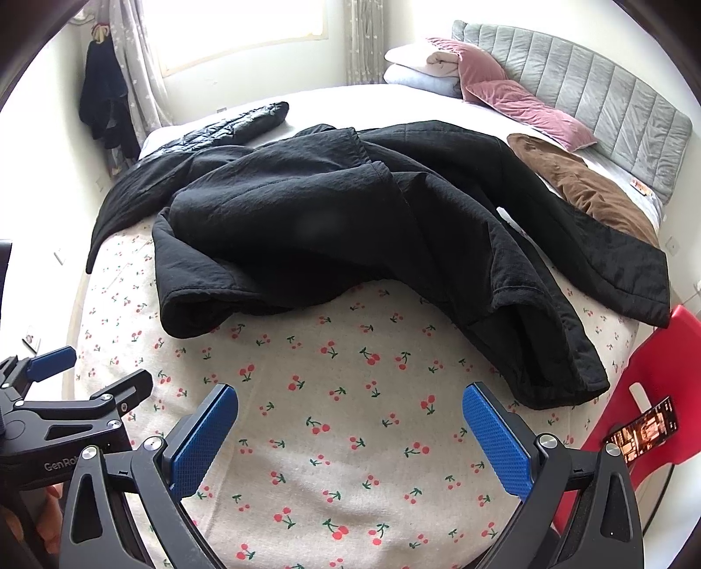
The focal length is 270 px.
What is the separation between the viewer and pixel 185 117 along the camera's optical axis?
1.567m

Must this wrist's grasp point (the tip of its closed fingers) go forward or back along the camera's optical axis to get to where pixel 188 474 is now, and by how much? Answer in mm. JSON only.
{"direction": "back", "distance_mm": 63}

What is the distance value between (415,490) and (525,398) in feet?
0.375

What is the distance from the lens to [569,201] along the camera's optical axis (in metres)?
0.415

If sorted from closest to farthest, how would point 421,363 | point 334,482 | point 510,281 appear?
point 510,281
point 334,482
point 421,363

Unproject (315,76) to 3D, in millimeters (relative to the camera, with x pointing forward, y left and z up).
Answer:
(1817, 337, 2040)

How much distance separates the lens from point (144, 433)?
177mm

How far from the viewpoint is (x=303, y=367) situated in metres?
0.227

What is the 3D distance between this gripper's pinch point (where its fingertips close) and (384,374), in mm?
101

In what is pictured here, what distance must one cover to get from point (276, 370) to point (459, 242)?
17.9 centimetres

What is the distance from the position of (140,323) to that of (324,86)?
8.608 ft

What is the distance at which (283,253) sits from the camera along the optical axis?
0.232 metres

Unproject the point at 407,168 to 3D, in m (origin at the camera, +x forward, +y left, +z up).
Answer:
(0.255, -0.057, 0.139)

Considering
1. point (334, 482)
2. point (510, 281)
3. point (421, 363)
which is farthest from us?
point (421, 363)

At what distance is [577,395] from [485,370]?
0.099 meters

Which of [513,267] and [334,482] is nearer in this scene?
[513,267]

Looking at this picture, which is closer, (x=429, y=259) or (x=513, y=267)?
(x=513, y=267)

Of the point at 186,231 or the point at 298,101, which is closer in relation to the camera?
the point at 186,231

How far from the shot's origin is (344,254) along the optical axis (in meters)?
0.211

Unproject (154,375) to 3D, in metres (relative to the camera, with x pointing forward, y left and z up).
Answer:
(0.214, 0.200, -0.074)

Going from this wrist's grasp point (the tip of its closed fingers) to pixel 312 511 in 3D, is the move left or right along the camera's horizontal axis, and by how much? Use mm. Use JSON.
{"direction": "left", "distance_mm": 30}

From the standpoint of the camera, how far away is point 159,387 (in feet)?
0.682

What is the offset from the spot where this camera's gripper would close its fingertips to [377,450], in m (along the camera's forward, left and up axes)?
(0.055, -0.018, -0.076)

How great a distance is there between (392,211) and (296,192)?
0.259 feet

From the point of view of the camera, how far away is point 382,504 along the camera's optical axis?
0.155m

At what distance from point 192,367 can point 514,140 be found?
2.688 feet

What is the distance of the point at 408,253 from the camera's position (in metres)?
0.193
